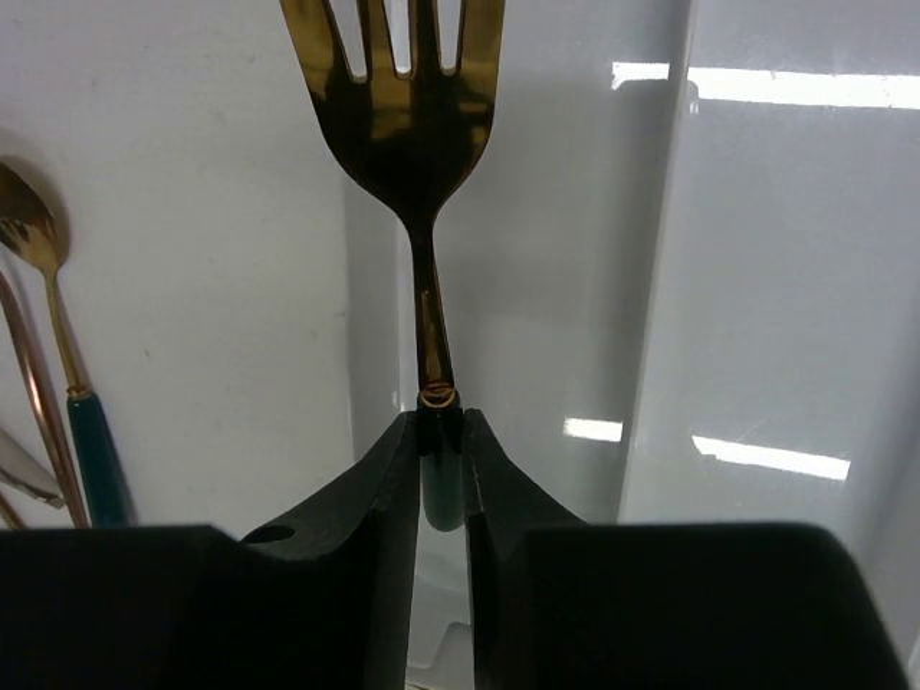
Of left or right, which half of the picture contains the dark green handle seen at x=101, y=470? left
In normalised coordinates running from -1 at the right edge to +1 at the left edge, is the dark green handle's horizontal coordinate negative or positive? positive
